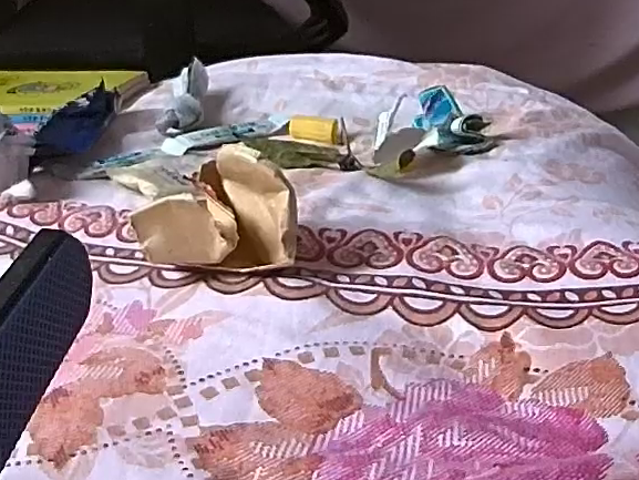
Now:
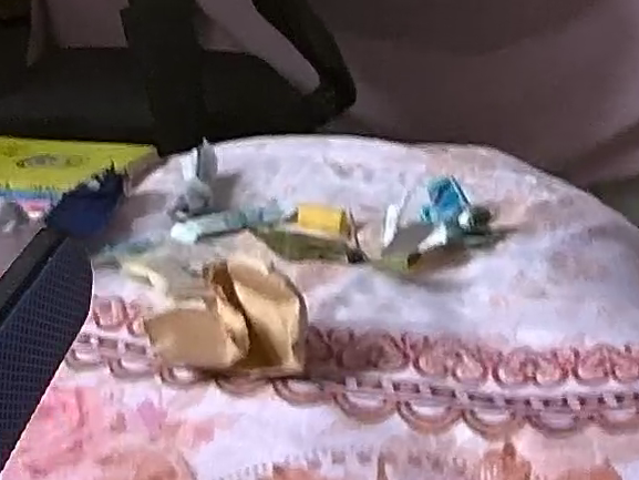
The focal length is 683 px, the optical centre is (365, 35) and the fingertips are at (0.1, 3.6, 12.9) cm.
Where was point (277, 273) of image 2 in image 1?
[266, 164]
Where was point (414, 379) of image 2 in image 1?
[408, 274]
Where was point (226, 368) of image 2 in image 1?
[215, 265]
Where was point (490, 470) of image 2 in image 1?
[487, 362]
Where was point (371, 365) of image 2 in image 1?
[363, 261]
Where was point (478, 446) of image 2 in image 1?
[476, 339]
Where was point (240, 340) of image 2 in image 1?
[229, 235]
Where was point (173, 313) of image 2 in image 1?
[161, 206]
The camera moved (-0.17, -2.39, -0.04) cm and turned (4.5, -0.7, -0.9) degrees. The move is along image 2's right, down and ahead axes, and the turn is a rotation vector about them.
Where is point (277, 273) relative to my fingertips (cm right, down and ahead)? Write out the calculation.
Match in image 1: (266, 164)
Lens distortion: too large to triangulate
Estimated depth ≈ 25.0 cm
Right of the camera ≈ -3.4 cm
Down from the camera ≈ 9.2 cm
Offset = (right, down, depth) - fingertips = (-3.4, 9.2, 25.0) - (0.1, 3.6, 12.9) = (-3.5, 5.6, 12.1) cm
If I closed now, would that point be between the fingertips? no
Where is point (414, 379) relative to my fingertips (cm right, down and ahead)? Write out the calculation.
Match in image 1: (408, 274)
Lens distortion: too large to triangulate
Estimated depth ≈ 24.7 cm
Right of the camera ≈ 2.0 cm
Down from the camera ≈ 13.7 cm
Offset = (right, down, depth) - fingertips = (2.0, 13.7, 24.7) - (0.1, 3.6, 12.9) = (1.9, 10.1, 11.8) cm
If I closed now, would that point be between the fingertips? no
